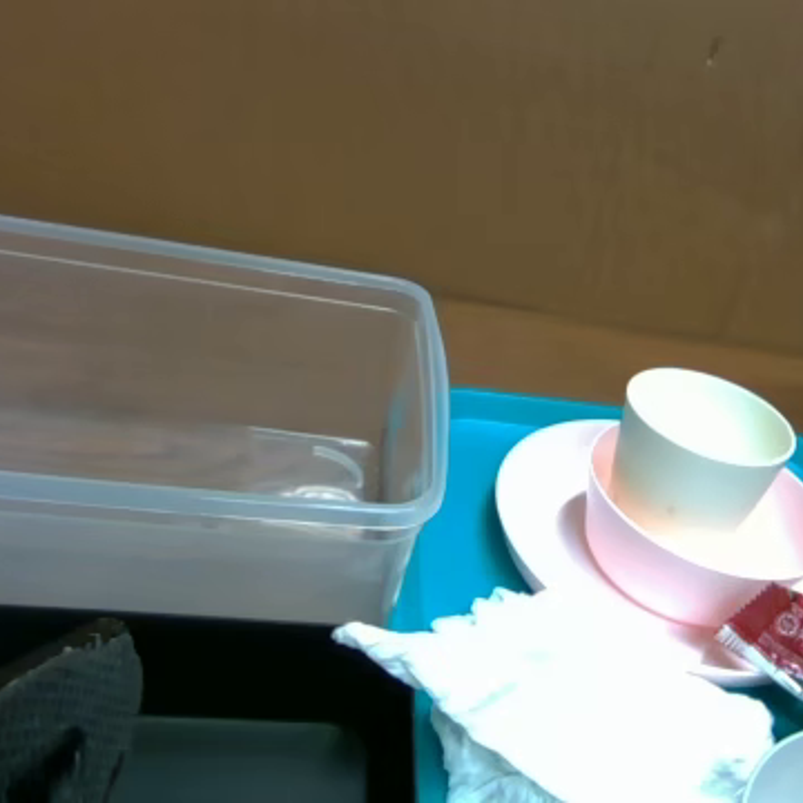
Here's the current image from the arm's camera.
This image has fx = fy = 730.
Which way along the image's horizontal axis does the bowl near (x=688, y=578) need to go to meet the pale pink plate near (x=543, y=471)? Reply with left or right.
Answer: Left
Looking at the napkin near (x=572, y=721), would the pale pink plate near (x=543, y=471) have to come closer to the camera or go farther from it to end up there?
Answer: Closer
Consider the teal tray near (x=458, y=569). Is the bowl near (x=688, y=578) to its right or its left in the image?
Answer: Right
